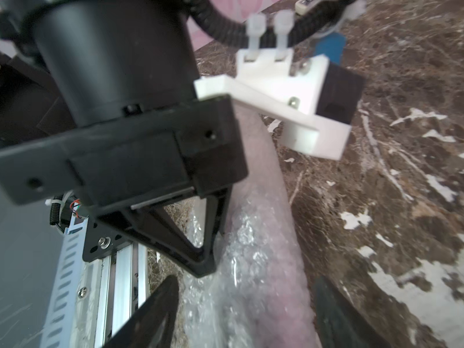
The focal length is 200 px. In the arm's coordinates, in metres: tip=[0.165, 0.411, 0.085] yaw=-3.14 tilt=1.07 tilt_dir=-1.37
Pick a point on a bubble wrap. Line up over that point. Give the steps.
Bubble wrap: at (256, 264)
Where the gripper would land: (255, 288)
Error right in the picture ≈ 0.001 m
Error up in the picture ≈ 0.012 m
Picture right, in the arm's axes = (cos(yaw), sin(yaw)) = (cos(-3.14), sin(-3.14)) = (-1.000, -0.002)
Picture up, in the arm's axes = (-sin(yaw), cos(yaw)) = (0.002, -1.000)
Move = error right · picture right + error up · picture up = 0.001 · (-1.000, -0.002) + 0.012 · (0.002, -1.000) = (-0.001, -0.012) m
Target = tip + move = (0.165, 0.411) + (-0.001, -0.012) = (0.164, 0.399) m
Length of the move = √((-0.001)² + (-0.012)²) = 0.012 m
Lined up before moving (within 0.02 m)? 0.012 < 0.02, so yes
